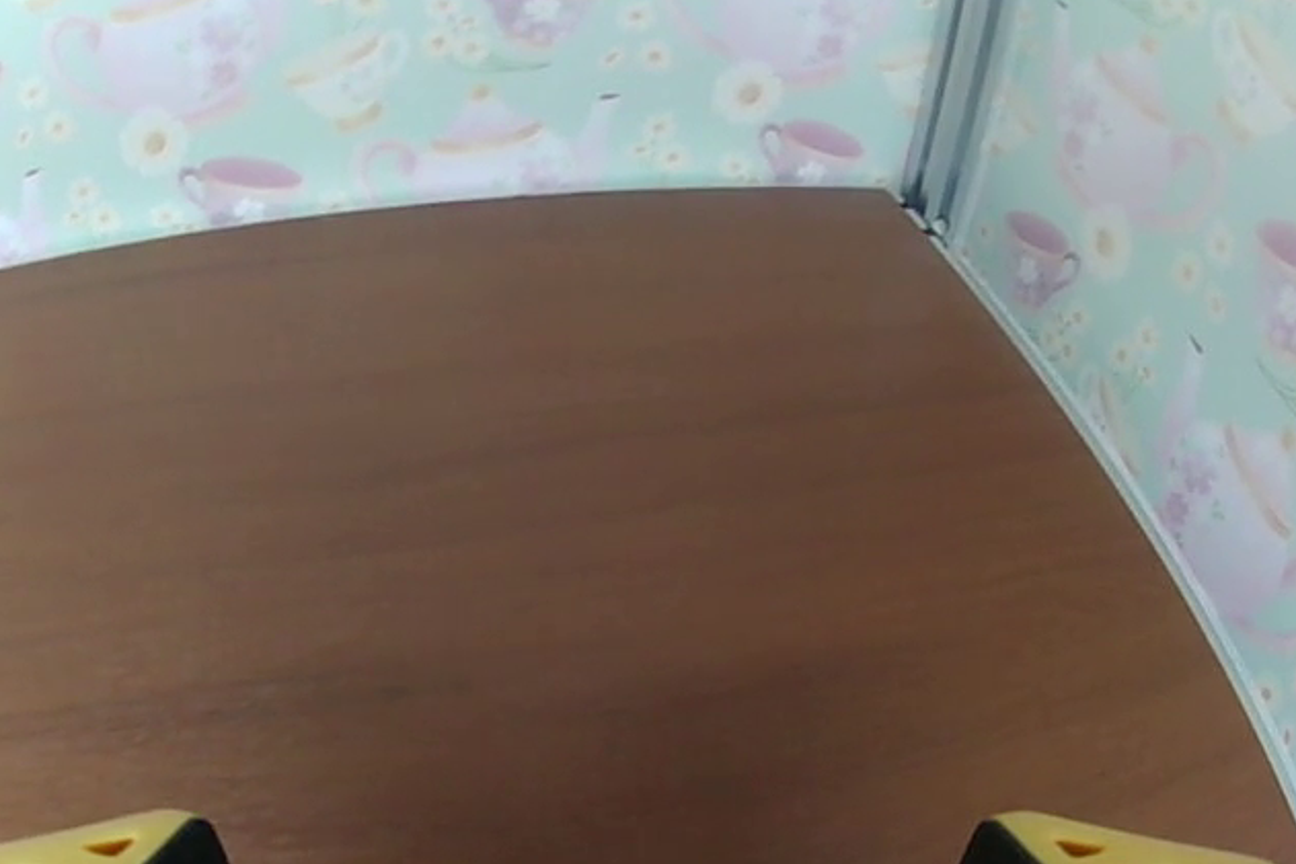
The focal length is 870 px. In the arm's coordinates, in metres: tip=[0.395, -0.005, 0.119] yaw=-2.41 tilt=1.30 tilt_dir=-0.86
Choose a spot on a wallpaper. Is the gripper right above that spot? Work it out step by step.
Wallpaper: pixel (1214, 204)
Going straight down, the gripper lands: below the image
Gap right in the image ≈ 0.265 m
Gap up in the image ≈ 0.253 m
Image right, in the arm's axes = (cos(yaw), sin(yaw)) = (cos(-2.41), sin(-2.41)) = (-0.744, -0.668)
Image up, in the arm's axes = (-sin(yaw), cos(yaw)) = (0.668, -0.744)
Move = gap right × image right + gap up × image up = 0.265 × (-0.744, -0.668) + 0.253 × (0.668, -0.744) = (-0.028, -0.365) m
Goal = tip + move = (0.395, -0.005) + (-0.028, -0.365) = (0.367, -0.370) m
Distance to move = √((-0.028)² + (-0.365)²) = 0.366 m
Lined up (within 0.02 m)? 0.366 ≥ 0.02, so no
